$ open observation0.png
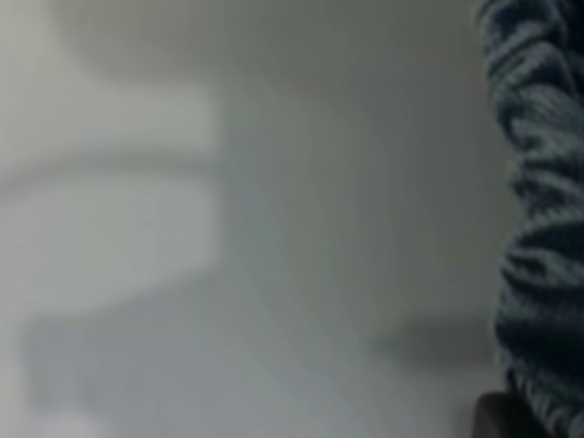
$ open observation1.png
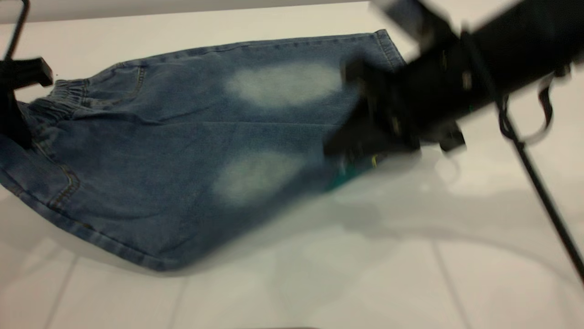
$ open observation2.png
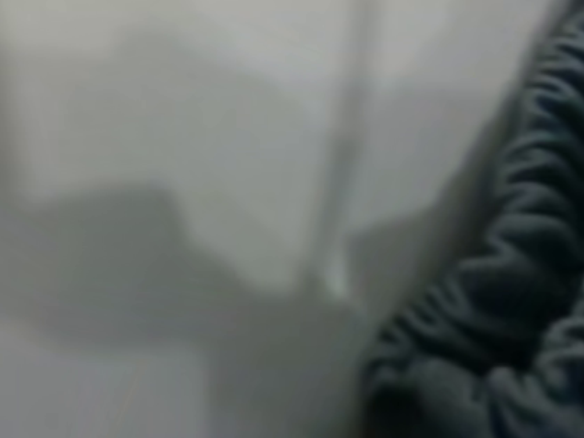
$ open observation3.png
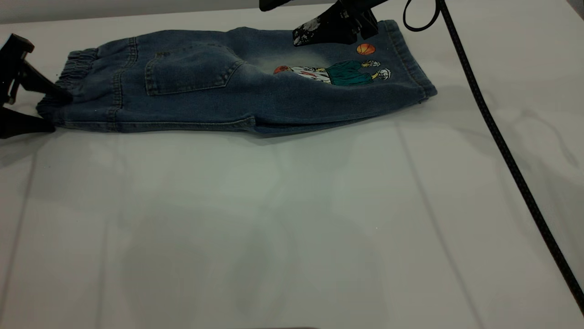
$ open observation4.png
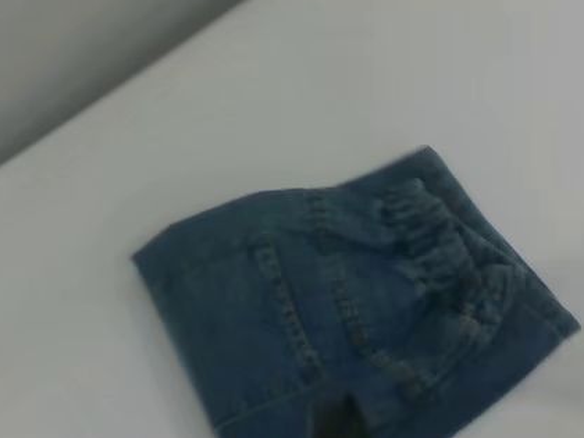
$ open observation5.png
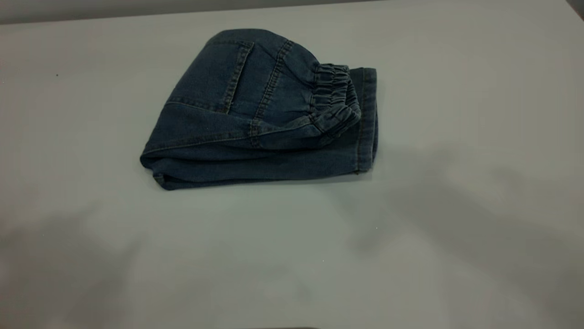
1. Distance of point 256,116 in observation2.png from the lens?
~10.7 cm
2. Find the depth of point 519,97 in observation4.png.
~67.5 cm
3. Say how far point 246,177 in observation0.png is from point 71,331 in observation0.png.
~4.6 cm
